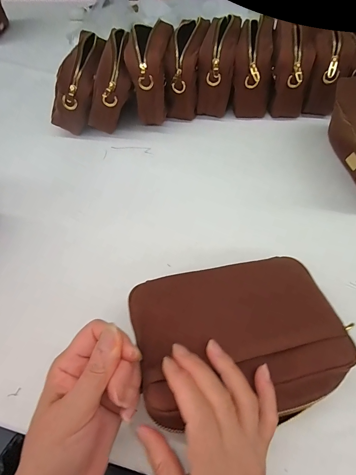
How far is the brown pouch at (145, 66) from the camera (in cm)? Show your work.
Edge pixels: (159, 19), (150, 125)
True size ≈ 19.5 cm
Apparent size = sqrt((159 - 150)^2 + (125 - 19)^2) = 106 px
Focal length ≈ 280 px
Depth = focal length * true size / apparent size = 280 * 19.5 / 106 = 51.5 cm
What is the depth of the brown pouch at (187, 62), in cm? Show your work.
Edge pixels: (192, 20), (175, 119)
True size ≈ 18.9 cm
Apparent size = sqrt((192 - 175)^2 + (119 - 20)^2) = 100 px
Depth = focal length * true size / apparent size = 280 * 18.9 / 100 = 52.9 cm
